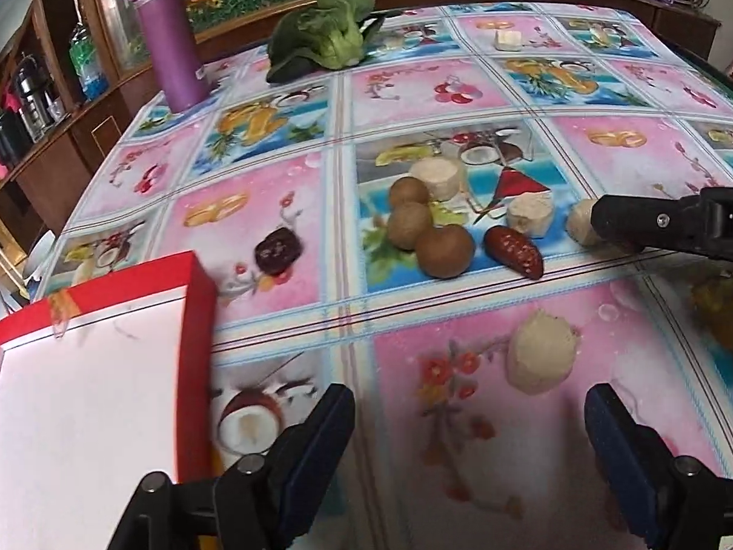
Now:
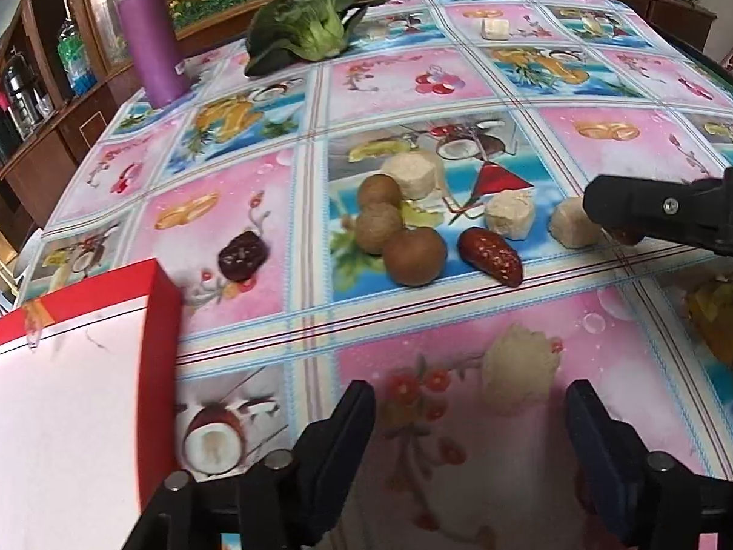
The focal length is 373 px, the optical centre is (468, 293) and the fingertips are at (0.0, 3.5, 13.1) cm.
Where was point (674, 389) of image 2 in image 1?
[683, 373]
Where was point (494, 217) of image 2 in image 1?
[516, 216]
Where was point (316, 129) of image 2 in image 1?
[342, 135]
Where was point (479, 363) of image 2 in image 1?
[506, 347]
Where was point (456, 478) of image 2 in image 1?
[486, 451]
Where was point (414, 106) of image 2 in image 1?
[434, 114]
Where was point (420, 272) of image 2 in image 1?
[449, 266]
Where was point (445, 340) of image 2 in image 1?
[474, 327]
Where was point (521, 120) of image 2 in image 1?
[537, 128]
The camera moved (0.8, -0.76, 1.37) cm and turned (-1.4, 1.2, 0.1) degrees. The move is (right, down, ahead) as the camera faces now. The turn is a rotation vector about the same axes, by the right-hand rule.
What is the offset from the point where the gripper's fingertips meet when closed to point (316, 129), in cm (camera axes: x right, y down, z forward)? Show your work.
Match in image 1: (342, 135)
Lens distortion: too large to triangulate
Estimated depth ≈ 22.3 cm
Right of the camera ≈ -10.4 cm
Down from the camera ≈ -11.2 cm
From the fingertips = (right, down, depth) - fingertips = (-10.4, -11.2, 22.3) - (0.0, 3.5, 13.1) = (-10.4, -14.7, 9.2) cm
Would the fingertips close on that exact spot? no
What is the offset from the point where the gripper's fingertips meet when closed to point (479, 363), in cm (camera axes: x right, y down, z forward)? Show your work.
Match in image 1: (506, 347)
Lens distortion: small
With the camera's turn undone = (506, 347) rotated by (1.4, -1.2, -0.1) degrees = (498, 338)
Shift in y = 338 - 363 = -25 px
Pixels from centre = 338 - 293 = 45 px
Depth = (focal length × move down - pixels from centre × move ahead) / shift = (373 × (-0.76) - 45 × 1.37) / (-25) = (-283.48 - 61.65) / (-25) = -345.13 / (-25) = 13.8 cm
Right of the camera = (x - centre x) × depth / focal length = (479 - 468) × 13.8 / 373 = 0.4 cm
Down from the camera = (y - centre y) × depth / focal length = (363 - 293) × 13.8 / 373 = 2.6 cm
From the fingertips = (right, down, depth) - fingertips = (0.4, 2.6, 13.8) - (0.0, 3.5, 13.1) = (0.4, -0.9, 0.7) cm
Would the fingertips close on that exact spot? maybe
